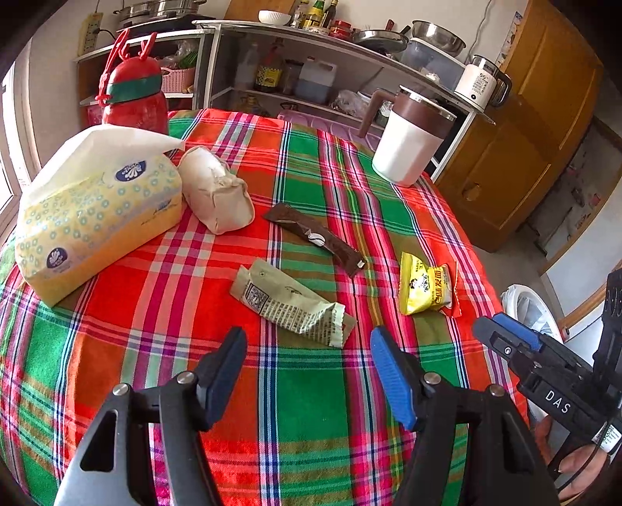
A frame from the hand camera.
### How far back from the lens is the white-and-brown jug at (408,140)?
I'd say 259 mm.

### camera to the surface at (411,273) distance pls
The camera is 188 mm from the surface at (411,273).

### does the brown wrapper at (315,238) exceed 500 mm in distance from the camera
No.

